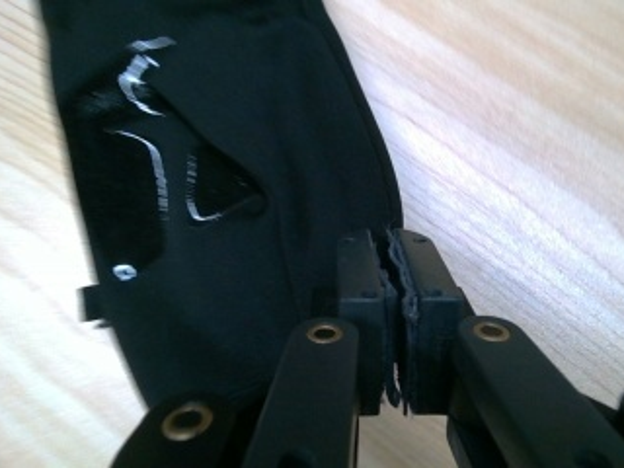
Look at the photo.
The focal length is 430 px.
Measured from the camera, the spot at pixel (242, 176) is 0.131m away.
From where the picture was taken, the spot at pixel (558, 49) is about 0.141m away.
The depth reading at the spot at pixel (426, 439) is 0.118m.
